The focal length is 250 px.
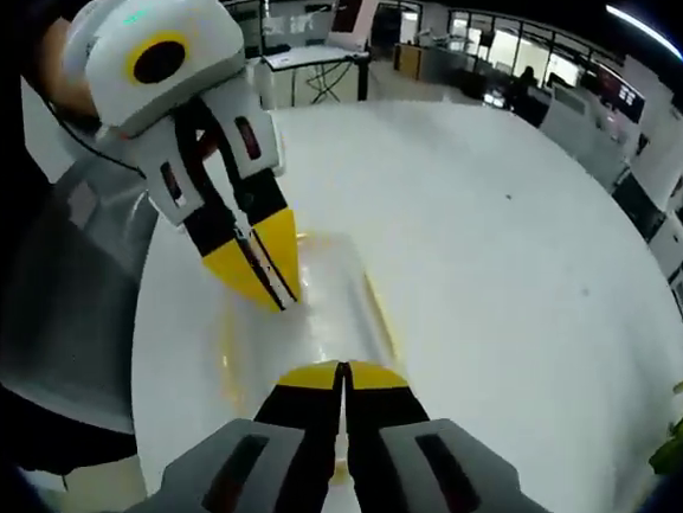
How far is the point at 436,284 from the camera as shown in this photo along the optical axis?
259 mm

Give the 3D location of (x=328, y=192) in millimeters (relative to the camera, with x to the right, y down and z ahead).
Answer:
(-18, -92, 353)

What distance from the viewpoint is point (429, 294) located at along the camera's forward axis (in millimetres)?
251

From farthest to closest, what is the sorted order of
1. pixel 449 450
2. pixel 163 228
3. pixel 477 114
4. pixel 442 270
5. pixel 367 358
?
pixel 477 114 > pixel 163 228 > pixel 442 270 > pixel 367 358 > pixel 449 450

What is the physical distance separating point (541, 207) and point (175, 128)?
0.527 meters

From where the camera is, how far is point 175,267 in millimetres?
271

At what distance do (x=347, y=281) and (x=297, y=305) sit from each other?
57mm

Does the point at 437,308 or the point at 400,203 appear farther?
the point at 400,203

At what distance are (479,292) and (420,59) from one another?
500.5 cm

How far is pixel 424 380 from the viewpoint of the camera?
197 mm

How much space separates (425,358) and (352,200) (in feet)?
0.738

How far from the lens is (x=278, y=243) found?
0.124 m

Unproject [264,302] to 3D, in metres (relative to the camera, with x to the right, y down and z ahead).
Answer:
(-0.042, 0.026, 0.132)

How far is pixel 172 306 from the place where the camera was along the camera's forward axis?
23.7cm

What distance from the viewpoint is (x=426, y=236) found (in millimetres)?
302

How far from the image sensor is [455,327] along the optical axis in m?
0.227

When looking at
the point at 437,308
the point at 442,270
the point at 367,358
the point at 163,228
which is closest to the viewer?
the point at 367,358

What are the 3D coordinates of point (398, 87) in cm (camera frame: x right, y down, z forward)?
(94.2, -274.7, 333.7)

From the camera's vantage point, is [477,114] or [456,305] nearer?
[456,305]

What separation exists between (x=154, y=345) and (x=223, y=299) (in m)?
0.102

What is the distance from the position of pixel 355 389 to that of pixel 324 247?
8.54 inches

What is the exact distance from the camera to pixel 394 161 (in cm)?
41.1

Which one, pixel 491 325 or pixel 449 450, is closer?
pixel 449 450
